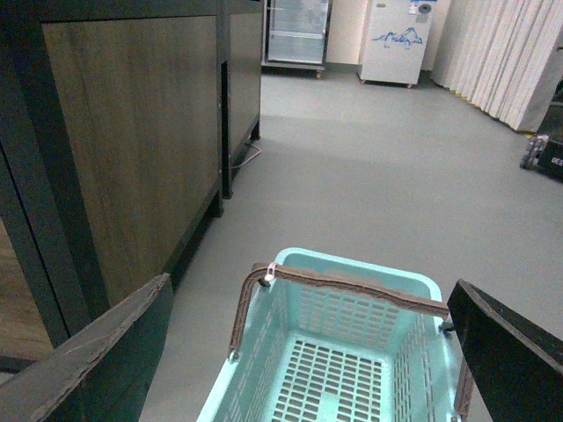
Q1. hey which is further back, the surface at (205, 115) or the surface at (335, 404)
A1. surface at (205, 115)

Q2. Please report the distance between the lens and the surface at (208, 242). I need it in m. Leave out the unit.
A2. 0.960

Q3. Between the surface at (36, 83) and the surface at (138, 68), which is at greater depth?
A3. surface at (138, 68)

Q4. Order the surface at (63, 261) and the surface at (357, 345) by distance to the camera: which is closest?
A4. surface at (63, 261)

Q5. How far are the surface at (205, 115) and the surface at (138, 68) from each other, in m? Leave out the unit.
A5. 0.361

